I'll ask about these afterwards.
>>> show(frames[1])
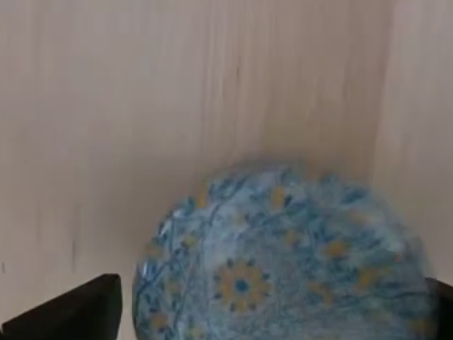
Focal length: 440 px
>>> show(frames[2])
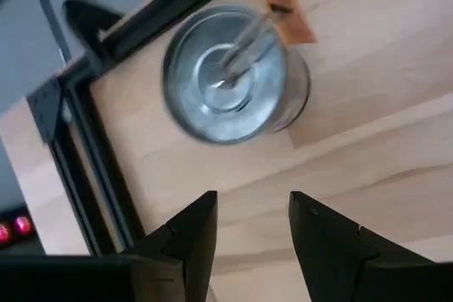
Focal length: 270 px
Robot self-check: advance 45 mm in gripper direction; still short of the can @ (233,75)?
Yes
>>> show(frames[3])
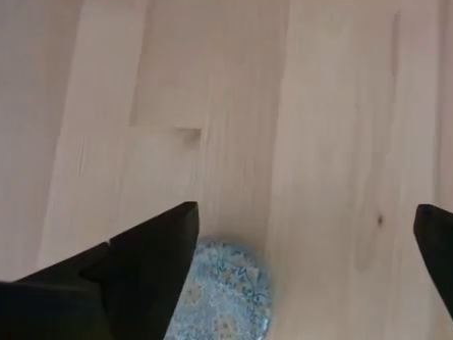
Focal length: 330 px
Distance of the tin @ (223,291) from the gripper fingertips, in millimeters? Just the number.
74
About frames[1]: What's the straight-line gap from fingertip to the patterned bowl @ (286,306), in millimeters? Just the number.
17
